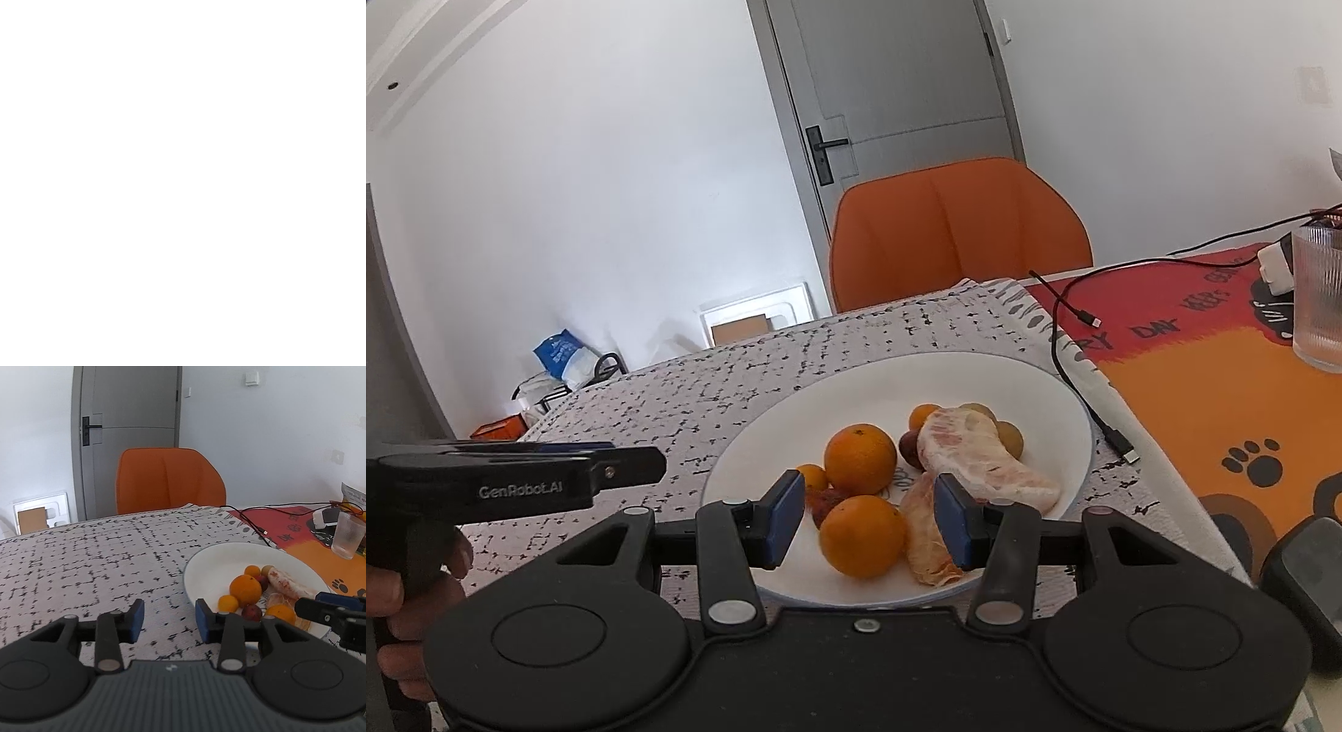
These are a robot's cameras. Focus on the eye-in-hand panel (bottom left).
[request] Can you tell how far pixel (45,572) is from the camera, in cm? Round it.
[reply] About 28 centimetres.
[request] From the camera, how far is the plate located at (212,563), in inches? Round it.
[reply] About 12 inches.
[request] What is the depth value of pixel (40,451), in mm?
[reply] About 1148 millimetres.
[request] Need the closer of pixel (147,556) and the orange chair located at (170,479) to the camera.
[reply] Pixel (147,556).
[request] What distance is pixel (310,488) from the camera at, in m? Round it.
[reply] About 0.75 metres.
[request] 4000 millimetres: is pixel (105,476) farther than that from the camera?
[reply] No.
